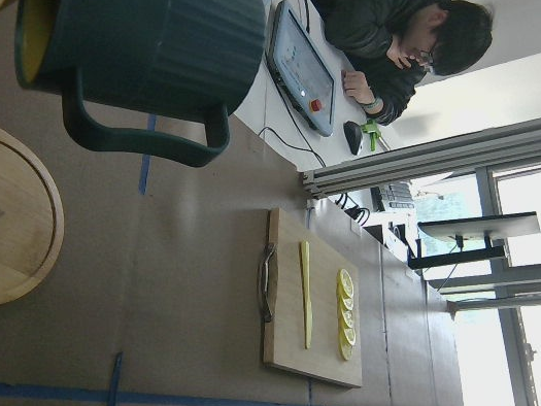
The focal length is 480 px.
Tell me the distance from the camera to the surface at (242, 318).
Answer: About 0.637 metres.
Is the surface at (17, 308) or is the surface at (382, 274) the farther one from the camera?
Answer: The surface at (382, 274).
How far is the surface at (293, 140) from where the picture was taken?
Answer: About 1.125 metres.
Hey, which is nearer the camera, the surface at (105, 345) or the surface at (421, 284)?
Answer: The surface at (105, 345).
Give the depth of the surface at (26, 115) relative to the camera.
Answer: About 0.409 metres.
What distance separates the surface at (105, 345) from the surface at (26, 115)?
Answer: About 0.217 metres.
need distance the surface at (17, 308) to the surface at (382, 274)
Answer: About 0.950 metres.
